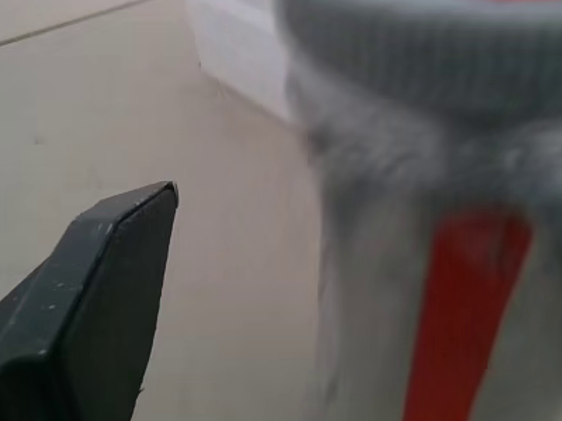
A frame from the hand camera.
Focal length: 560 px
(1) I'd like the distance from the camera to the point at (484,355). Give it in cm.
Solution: 7 centimeters.
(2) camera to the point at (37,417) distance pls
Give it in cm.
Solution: 6 centimeters.
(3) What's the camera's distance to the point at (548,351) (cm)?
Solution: 7 centimeters.
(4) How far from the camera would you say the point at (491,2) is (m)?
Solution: 0.06 meters.
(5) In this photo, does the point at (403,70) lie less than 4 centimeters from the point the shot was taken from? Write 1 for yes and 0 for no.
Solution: 0
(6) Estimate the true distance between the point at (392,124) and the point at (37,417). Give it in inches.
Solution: 2 inches.
